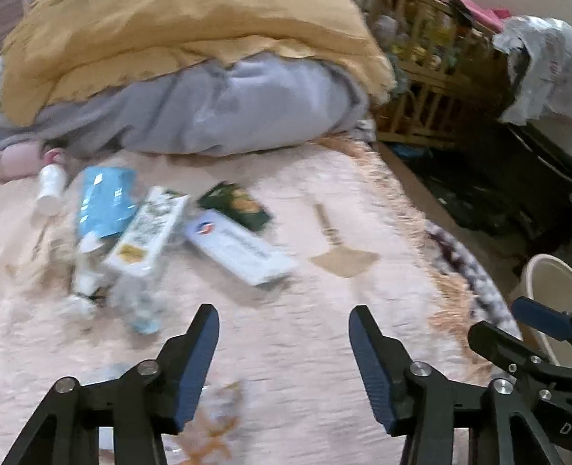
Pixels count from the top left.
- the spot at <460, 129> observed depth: 115.0cm
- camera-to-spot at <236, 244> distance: 29.6cm
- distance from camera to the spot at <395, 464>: 16.0cm
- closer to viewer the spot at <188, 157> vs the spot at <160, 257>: the spot at <160, 257>
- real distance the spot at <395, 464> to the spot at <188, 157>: 44.3cm
